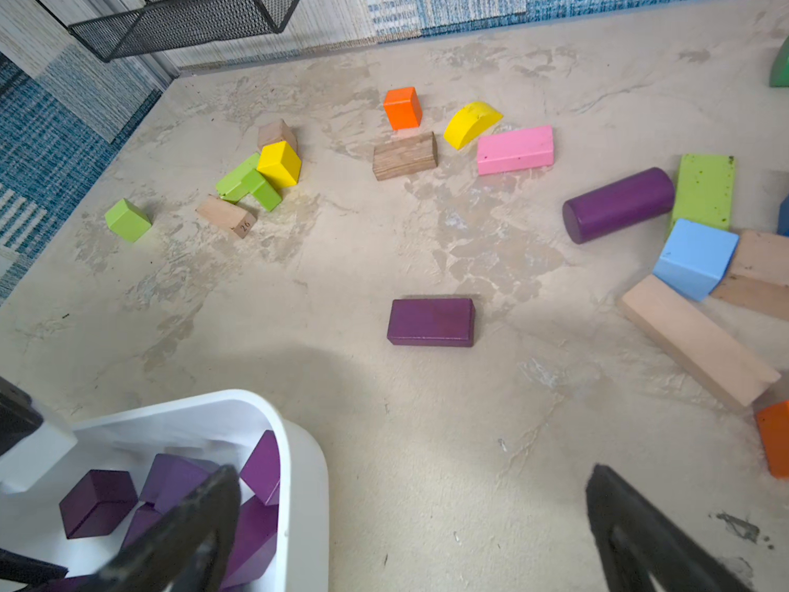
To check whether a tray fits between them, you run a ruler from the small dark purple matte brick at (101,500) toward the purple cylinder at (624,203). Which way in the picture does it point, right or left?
right
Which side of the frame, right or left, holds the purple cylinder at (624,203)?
right
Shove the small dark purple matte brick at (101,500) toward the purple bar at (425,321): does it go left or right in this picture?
right
